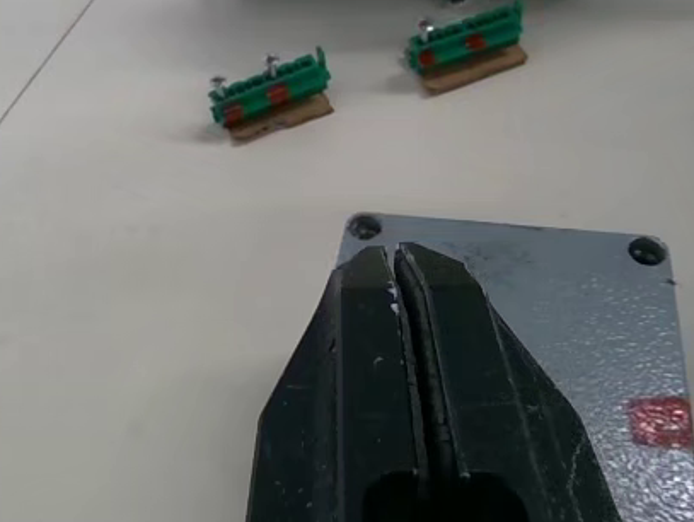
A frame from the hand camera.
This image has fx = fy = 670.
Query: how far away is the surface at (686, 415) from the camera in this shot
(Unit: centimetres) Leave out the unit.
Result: 11.8
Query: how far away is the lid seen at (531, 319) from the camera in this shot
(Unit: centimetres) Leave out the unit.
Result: 12.6
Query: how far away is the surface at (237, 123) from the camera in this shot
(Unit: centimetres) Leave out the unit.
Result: 24.6
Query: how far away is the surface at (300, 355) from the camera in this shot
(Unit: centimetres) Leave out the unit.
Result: 7.2
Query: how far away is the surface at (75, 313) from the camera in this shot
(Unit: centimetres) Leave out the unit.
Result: 21.0
